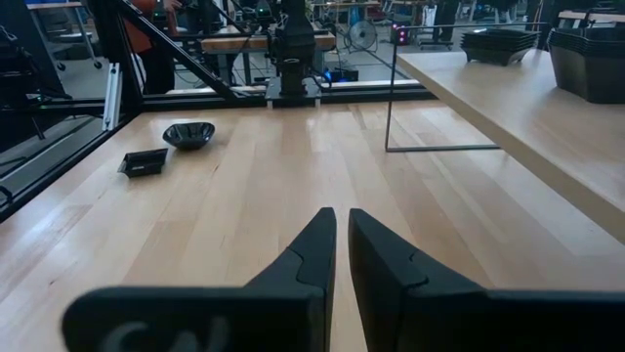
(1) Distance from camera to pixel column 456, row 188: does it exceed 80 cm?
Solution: No.
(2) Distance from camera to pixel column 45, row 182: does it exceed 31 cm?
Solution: Yes.
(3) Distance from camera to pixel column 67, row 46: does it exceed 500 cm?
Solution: No.
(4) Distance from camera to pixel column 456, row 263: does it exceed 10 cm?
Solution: Yes.
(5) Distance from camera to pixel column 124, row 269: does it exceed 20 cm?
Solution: Yes.
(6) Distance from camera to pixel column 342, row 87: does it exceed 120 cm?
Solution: No.
